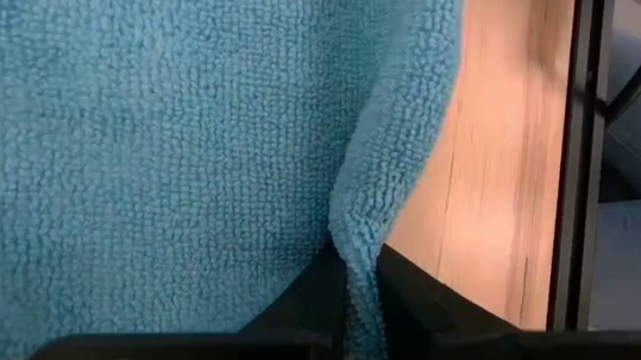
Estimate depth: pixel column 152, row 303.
3.9 inches

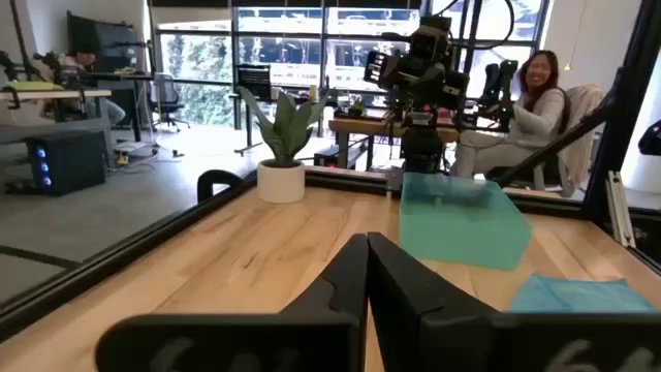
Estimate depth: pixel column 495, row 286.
18.1 inches

